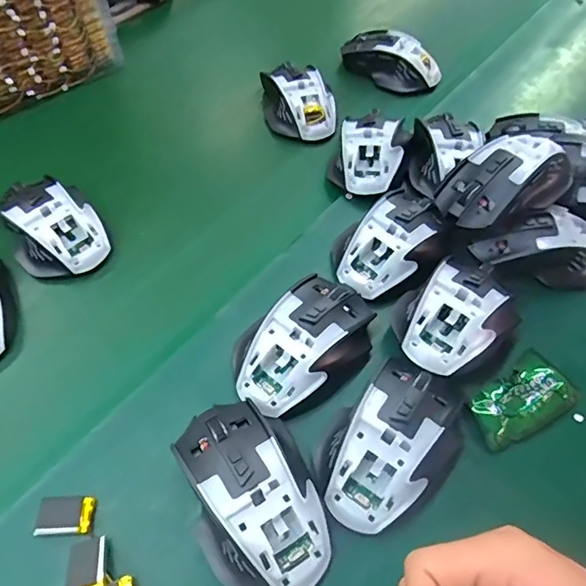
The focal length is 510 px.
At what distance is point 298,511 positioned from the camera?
28.8 cm

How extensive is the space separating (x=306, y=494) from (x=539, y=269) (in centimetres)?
26.7

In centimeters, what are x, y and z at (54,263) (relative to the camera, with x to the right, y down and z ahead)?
(-19.5, -2.4, 41.3)

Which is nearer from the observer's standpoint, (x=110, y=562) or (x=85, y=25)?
(x=110, y=562)

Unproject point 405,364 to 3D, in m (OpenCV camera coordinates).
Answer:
(0.079, 0.050, 0.353)

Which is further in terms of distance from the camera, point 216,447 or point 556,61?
point 556,61

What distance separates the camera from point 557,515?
331 mm

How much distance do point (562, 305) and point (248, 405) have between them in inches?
10.57

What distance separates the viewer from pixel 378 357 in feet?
1.230

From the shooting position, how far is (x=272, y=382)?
13.90 inches

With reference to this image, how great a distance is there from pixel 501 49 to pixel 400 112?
18.9cm

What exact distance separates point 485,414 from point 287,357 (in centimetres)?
14.1

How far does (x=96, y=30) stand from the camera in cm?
56.3

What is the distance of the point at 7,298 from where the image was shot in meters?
0.396

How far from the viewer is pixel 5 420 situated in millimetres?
372

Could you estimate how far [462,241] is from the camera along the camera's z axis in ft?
1.396

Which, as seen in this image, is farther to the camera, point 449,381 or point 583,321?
point 583,321

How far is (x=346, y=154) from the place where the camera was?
0.466 metres

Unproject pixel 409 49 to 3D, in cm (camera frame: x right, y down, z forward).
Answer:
(13.2, -27.7, 57.7)

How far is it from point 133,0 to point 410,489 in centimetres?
69.2

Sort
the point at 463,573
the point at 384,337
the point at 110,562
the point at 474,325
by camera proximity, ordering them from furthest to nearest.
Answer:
the point at 384,337 → the point at 474,325 → the point at 110,562 → the point at 463,573

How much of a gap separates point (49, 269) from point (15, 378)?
3.53 inches

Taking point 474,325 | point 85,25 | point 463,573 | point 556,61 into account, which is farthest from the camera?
point 556,61
